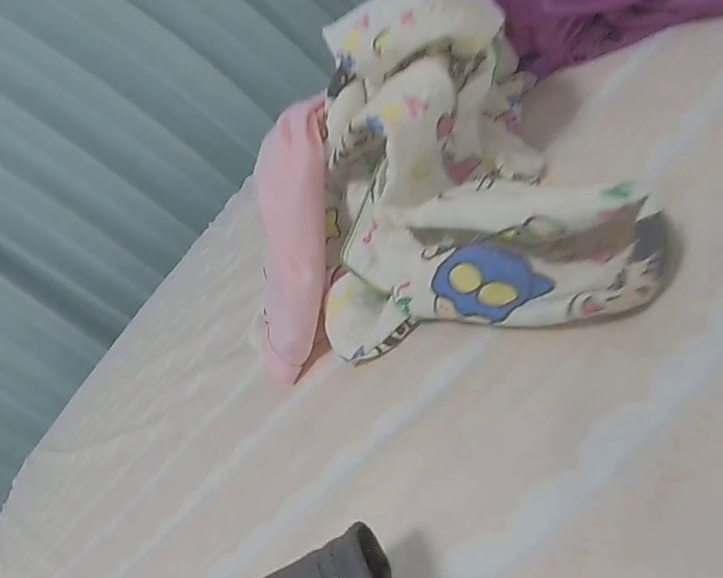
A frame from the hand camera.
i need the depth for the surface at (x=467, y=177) Roughly 24.5 cm.
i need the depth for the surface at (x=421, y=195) Roughly 23.0 cm.
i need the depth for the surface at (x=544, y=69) Roughly 34.2 cm.
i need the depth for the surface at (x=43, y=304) Roughly 137.3 cm.
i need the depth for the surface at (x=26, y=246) Roughly 131.0 cm.
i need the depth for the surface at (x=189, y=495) Roughly 27.7 cm.
